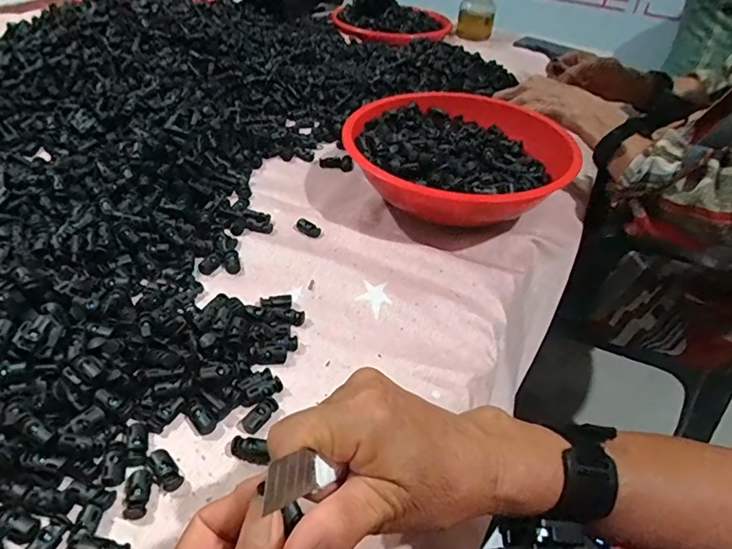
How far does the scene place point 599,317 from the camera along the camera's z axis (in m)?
0.66

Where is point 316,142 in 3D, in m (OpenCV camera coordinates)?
(-0.064, -0.174, 0.666)

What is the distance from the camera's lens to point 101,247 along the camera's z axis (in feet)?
1.47

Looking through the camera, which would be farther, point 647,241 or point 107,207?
point 647,241

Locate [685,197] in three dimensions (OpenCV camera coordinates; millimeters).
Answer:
(318, -77, 502)

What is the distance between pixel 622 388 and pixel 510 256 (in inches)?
28.97

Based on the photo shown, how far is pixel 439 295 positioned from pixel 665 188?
0.882 feet

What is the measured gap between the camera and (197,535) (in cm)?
21.4

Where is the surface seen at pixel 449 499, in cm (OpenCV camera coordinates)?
(3.9, 10.5, 23.6)

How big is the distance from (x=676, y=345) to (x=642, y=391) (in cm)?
48.8

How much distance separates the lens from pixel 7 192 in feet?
1.65

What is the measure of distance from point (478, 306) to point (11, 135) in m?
0.58

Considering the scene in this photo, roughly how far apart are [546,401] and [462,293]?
2.591 feet

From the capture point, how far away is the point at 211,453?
0.34 metres

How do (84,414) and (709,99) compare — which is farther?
(709,99)

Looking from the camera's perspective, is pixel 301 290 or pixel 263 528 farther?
pixel 301 290

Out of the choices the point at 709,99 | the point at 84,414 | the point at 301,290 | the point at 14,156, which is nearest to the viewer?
the point at 84,414

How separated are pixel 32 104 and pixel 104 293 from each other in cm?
38.7

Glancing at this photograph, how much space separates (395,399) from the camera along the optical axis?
24.2 centimetres

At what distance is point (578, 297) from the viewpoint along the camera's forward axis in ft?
2.15

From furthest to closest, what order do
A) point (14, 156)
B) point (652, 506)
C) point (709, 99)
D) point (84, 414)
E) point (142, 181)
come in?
point (709, 99) > point (14, 156) > point (142, 181) > point (84, 414) > point (652, 506)

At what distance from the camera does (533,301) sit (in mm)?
534

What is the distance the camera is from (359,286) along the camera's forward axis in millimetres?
457
